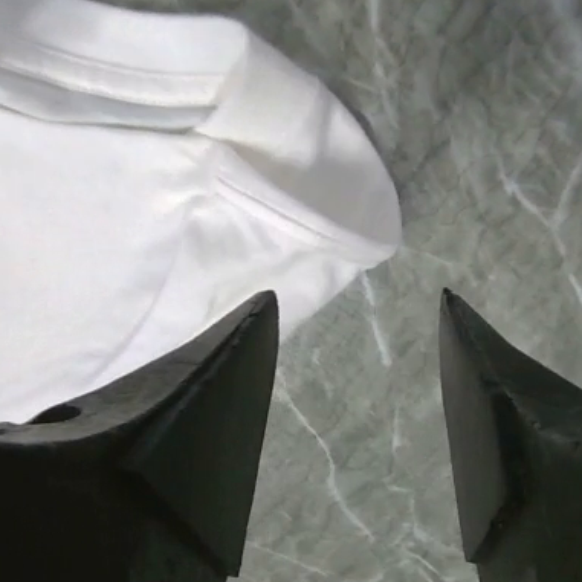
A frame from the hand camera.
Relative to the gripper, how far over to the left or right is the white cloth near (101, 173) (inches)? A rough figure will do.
left 3
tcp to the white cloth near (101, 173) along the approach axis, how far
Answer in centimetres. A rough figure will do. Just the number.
6
